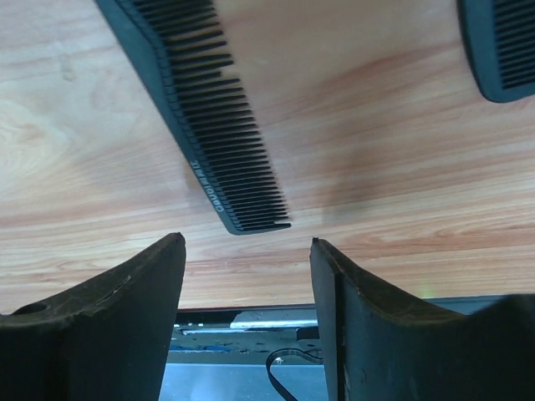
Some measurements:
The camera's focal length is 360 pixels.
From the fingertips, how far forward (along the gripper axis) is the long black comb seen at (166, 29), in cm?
0.9
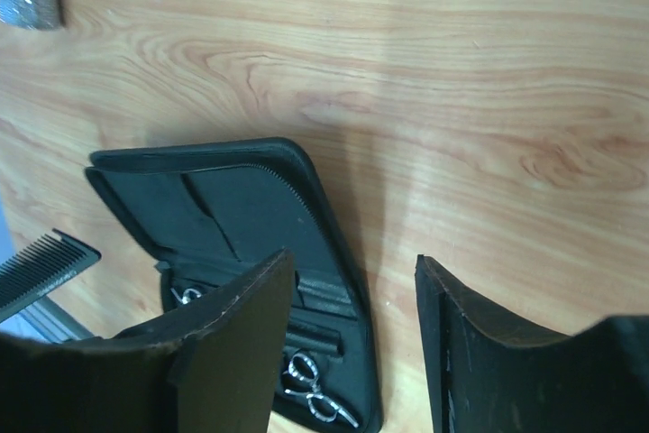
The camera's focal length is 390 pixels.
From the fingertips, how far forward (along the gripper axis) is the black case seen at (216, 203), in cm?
8.4
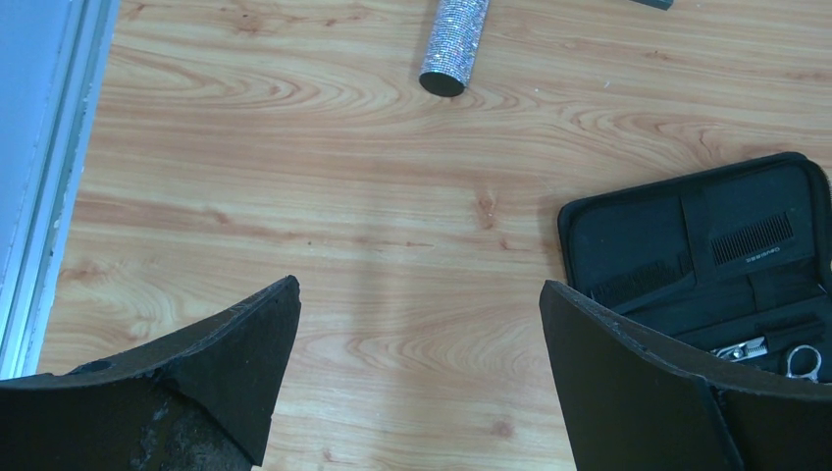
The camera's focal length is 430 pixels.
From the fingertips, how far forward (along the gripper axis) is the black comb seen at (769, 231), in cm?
13.9
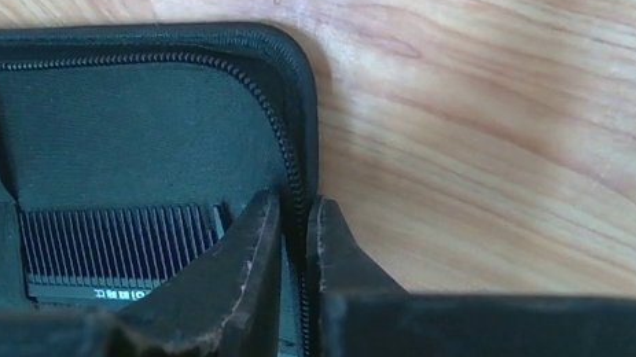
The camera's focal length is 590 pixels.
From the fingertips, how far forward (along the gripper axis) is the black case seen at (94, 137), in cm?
2.5
